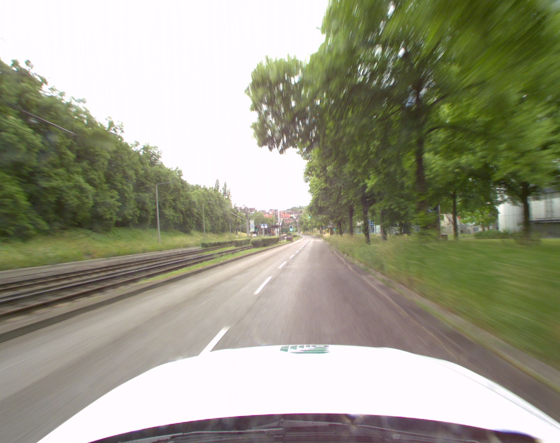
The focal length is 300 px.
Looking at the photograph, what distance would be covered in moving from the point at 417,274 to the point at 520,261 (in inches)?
86.0

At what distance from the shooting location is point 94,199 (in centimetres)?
3973

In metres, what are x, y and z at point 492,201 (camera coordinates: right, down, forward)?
(17.80, -1.64, 23.70)

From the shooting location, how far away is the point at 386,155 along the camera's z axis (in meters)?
8.01

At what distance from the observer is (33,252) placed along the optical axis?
26186 mm

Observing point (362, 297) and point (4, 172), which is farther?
point (4, 172)

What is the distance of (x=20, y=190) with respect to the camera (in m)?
27.3

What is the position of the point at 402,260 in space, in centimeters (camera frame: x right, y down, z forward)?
(296, 92, 694)

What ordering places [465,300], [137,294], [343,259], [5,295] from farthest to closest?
[343,259] > [5,295] > [137,294] > [465,300]

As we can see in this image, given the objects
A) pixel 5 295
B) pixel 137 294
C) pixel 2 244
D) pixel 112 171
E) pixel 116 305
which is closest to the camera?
pixel 116 305

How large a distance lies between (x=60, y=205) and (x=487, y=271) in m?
40.3

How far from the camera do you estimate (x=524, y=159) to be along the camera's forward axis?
32.1 ft

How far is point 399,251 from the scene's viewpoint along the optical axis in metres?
8.15

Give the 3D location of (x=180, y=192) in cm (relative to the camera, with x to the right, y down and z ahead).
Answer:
(-2253, -638, 7066)

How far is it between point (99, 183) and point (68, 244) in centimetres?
1150

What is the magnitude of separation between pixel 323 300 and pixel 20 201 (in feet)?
99.3

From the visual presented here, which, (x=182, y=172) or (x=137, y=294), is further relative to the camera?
(x=182, y=172)

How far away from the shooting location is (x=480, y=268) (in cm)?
418

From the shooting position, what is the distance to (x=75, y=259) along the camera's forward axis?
29476 millimetres

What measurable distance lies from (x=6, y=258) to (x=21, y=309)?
19.5 meters

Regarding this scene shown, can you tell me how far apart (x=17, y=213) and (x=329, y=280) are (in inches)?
1165

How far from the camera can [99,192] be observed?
40612 mm

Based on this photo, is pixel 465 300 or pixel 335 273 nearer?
pixel 465 300
